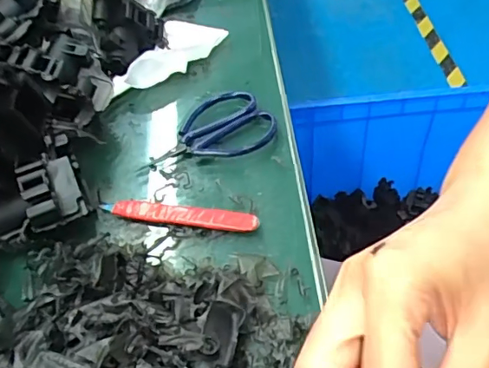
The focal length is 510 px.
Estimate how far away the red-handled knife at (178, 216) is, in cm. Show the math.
Edges: (99, 206), (259, 224)
True span across the line of sight ≈ 11.5 cm
Span in the image = √((259 − 99)² + (224 − 206)²) = 161 px
Depth = focal length × true span ÷ span in the image = 510 × 11.5 ÷ 161 = 36.4 cm
